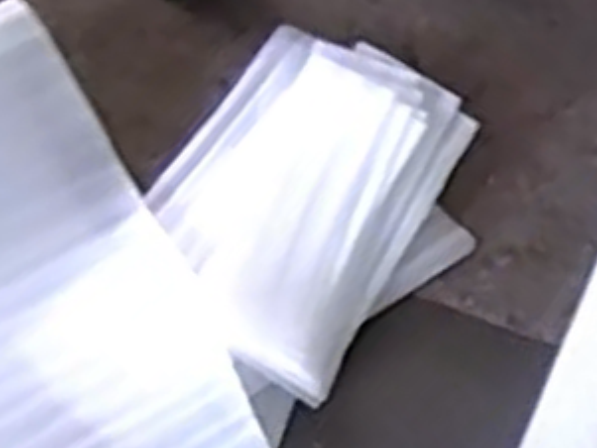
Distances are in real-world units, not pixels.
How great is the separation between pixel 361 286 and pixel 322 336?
0.074 meters

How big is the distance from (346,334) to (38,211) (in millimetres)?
370

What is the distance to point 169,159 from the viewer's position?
154.3cm

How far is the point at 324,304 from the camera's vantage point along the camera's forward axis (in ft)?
4.973

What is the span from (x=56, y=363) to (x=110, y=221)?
0.573 ft

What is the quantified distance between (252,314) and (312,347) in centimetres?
7.7

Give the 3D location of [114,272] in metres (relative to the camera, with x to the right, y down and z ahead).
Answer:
(-0.204, 0.054, 1.489)

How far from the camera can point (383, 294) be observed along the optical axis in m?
1.549

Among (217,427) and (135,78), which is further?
(135,78)

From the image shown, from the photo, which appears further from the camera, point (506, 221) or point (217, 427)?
point (506, 221)

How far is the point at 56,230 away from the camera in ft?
4.886

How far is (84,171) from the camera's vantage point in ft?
4.932

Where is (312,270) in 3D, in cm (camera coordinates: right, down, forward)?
(1.5, 5.2, 151.4)

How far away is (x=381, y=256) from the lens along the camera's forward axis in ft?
5.066

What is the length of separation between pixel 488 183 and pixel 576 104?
0.166 metres

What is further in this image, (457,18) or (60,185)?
(457,18)

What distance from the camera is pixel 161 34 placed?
1.653 meters

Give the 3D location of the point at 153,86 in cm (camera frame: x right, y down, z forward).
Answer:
(-17.6, -16.8, 164.4)

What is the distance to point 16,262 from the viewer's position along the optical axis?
4.814ft

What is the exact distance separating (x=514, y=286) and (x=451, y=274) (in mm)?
76

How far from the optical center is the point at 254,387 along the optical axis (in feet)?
4.849
